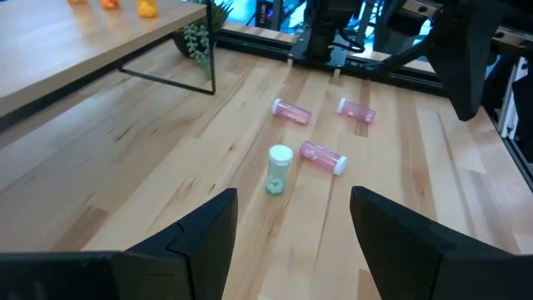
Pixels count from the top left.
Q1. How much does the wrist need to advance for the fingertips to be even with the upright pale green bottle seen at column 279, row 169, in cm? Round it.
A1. Roughly 18 cm.

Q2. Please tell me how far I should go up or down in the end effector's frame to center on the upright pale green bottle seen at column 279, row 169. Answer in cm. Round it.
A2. Down: 6 cm.

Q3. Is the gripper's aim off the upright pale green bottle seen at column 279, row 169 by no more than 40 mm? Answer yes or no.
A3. No

